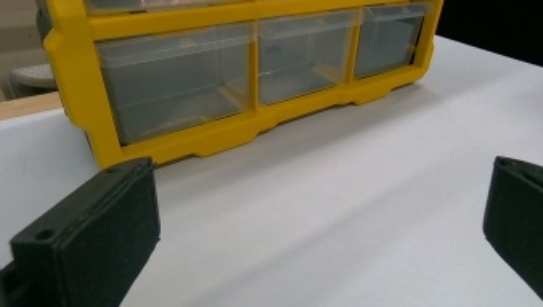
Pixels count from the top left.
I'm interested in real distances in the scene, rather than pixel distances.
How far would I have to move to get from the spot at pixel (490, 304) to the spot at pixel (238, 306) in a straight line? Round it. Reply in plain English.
The straight-line distance between the spot at pixel (490, 304) and the spot at pixel (238, 306) is 0.14 m.

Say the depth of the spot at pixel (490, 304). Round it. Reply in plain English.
The spot at pixel (490, 304) sits 0.19 m from the camera.

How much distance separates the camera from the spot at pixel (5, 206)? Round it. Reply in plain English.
Along the camera's viewing axis, the spot at pixel (5, 206) is 0.24 m out.

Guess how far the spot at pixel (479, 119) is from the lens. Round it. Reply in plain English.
The estimated depth of the spot at pixel (479, 119) from the camera is 0.37 m.

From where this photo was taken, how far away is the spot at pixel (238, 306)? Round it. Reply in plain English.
The distance between the camera and the spot at pixel (238, 306) comes out to 0.19 m.

